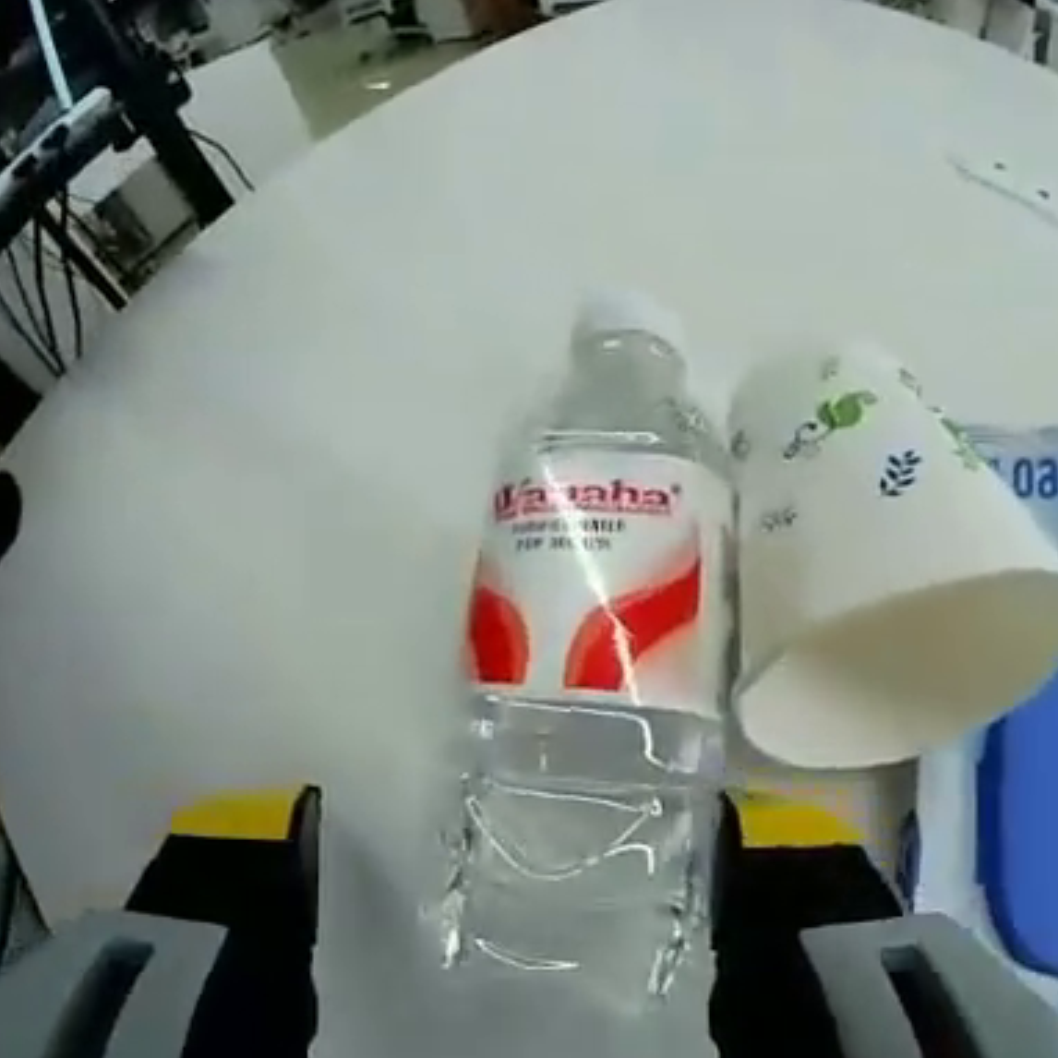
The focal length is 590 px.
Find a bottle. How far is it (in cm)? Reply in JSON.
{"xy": [627, 707], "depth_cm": 8.9}
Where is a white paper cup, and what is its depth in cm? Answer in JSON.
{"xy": [909, 605], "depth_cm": 7.0}
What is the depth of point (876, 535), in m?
0.075
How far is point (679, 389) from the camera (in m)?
0.133
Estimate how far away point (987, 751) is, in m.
0.100
